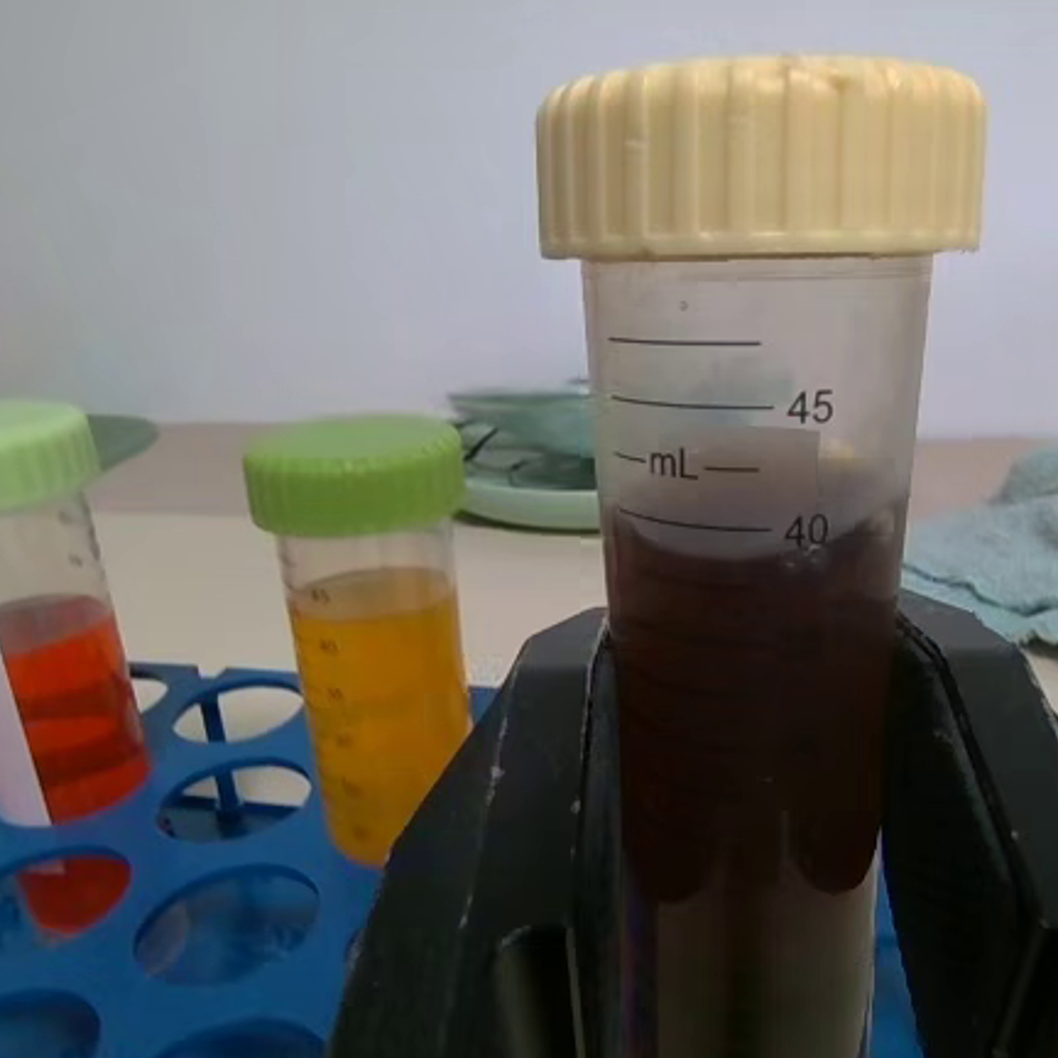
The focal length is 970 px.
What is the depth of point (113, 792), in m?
0.188
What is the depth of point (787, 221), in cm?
6.5
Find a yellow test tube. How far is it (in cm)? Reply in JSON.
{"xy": [356, 495], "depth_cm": 14.7}
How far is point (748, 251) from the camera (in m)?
0.066
